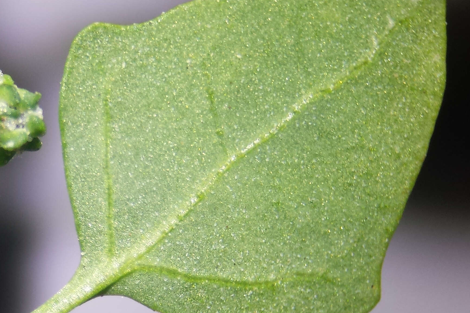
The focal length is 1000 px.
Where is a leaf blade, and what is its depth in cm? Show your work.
Pixel: (254, 147)
Opposite edges: (84, 262), (442, 1)
Span in the image = sqrt((442 - 84)^2 + (262 - 1)^2) = 443 px
Physical span ≈ 1.5 cm
Distance = focal length * physical span / span in the image = 1000 * 1.5 / 443 = 3.4 cm
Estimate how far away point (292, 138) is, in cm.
3.3
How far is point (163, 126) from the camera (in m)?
0.03
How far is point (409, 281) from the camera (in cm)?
4.2
